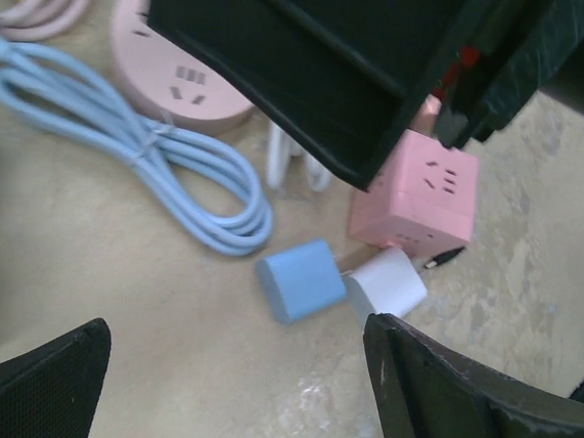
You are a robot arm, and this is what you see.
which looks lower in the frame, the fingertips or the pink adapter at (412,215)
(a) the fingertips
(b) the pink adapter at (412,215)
a
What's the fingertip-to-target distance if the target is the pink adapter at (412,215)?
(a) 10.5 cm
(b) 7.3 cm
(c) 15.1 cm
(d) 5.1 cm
c
